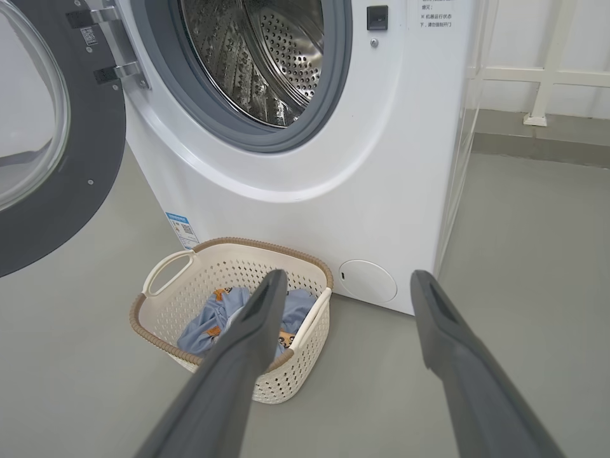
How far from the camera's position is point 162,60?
0.478m

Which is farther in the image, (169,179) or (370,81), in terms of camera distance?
(169,179)

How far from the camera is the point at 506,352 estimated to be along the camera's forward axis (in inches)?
18.55

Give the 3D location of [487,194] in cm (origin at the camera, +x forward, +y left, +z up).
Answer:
(80.5, -49.3, 9.2)

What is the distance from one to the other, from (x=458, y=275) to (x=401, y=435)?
0.322 meters

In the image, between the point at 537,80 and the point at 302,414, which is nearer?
the point at 302,414

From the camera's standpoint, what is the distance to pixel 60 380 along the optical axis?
0.584 metres

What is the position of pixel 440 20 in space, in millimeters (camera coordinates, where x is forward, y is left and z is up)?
(265, -120, 186)

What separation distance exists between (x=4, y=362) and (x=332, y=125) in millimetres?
766

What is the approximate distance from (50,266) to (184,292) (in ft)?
1.726

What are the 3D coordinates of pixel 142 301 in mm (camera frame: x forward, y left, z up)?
(508, 248, -111)

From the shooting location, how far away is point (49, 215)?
0.478m

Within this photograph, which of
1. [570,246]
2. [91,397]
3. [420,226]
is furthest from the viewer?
[570,246]

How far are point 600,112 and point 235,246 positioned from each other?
122.1 cm

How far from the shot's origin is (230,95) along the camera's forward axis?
565 millimetres

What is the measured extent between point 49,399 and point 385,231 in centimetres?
62.9

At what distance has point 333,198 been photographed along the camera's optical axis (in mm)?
456

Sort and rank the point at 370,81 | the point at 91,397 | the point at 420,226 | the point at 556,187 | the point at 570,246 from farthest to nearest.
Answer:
the point at 556,187 → the point at 570,246 → the point at 91,397 → the point at 420,226 → the point at 370,81

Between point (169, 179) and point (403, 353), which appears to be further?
point (169, 179)

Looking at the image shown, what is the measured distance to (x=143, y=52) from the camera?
0.485 metres

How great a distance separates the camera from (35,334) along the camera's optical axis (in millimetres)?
680

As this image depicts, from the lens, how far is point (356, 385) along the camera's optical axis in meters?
0.478

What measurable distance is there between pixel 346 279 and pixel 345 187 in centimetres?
19.4
